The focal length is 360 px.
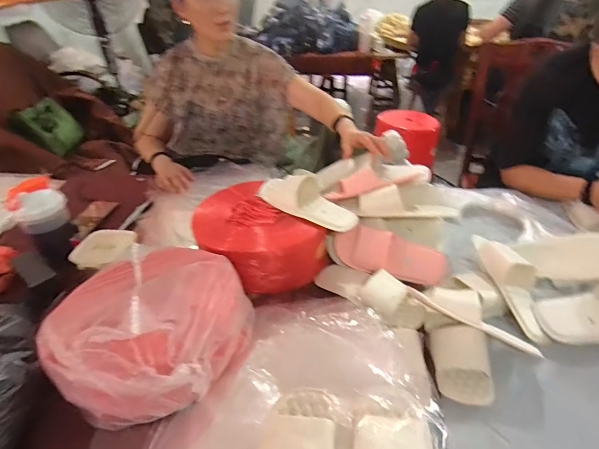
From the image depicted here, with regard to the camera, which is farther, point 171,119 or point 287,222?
point 171,119

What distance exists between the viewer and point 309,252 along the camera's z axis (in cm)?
75.3

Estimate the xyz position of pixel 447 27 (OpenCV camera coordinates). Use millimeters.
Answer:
(852, -1132, 2048)

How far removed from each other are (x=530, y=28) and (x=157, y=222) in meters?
2.137

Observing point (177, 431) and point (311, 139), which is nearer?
point (177, 431)

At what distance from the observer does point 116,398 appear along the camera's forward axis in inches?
18.66

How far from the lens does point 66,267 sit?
2.509 feet

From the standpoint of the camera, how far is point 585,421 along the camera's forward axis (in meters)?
0.496

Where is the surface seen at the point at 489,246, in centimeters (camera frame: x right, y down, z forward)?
(36.1, 4.2, 67.4)

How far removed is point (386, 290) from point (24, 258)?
731 mm

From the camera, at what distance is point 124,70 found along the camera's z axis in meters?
2.182

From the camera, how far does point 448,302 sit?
0.591 metres

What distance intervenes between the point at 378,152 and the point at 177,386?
674mm

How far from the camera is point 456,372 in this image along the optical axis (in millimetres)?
576

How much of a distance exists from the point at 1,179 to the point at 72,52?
1.602 meters

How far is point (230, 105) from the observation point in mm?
1167

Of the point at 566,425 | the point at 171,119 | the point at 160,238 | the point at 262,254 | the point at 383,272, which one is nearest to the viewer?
the point at 566,425

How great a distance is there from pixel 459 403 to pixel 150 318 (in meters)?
0.468

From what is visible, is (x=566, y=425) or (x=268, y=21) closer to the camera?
(x=566, y=425)

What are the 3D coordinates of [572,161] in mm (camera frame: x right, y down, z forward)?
(782, -182, 1004)

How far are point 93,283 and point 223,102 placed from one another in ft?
2.357

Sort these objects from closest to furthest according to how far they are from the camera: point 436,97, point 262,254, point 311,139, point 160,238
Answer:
point 262,254 → point 160,238 → point 311,139 → point 436,97

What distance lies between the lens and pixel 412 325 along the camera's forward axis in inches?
25.12
